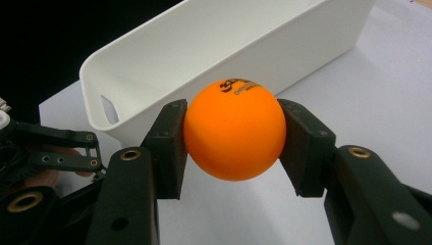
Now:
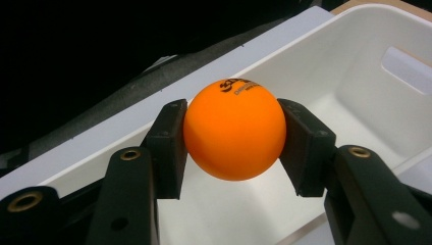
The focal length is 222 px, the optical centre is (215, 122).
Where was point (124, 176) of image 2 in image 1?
on the gripper
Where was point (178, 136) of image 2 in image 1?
on the gripper
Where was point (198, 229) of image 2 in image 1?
hidden
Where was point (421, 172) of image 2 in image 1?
[362, 54]
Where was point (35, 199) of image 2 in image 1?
on the gripper
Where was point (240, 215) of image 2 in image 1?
hidden
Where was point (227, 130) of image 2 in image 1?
moved
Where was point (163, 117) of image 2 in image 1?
on the gripper
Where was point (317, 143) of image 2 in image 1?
on the gripper
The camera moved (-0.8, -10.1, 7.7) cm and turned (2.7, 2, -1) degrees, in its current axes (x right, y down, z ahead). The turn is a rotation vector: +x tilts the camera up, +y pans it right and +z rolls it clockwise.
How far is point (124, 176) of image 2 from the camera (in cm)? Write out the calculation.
In image 1: it moves with the camera, so can't triangulate
Depth by eye ~ 6.3 cm
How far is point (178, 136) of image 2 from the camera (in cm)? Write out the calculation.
In image 1: it moves with the camera, so can't triangulate
Depth by eye ~ 8.3 cm
